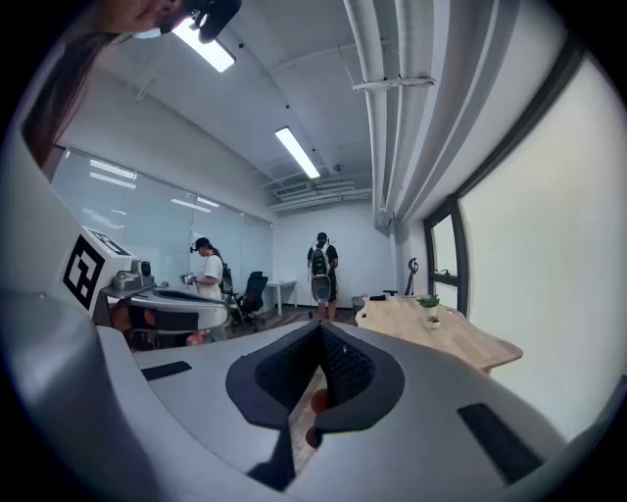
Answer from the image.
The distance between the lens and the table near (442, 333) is 0.59 m.
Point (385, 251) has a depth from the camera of 3.30 m.
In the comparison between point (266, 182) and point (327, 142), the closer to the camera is point (327, 142).
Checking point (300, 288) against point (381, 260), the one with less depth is point (381, 260).
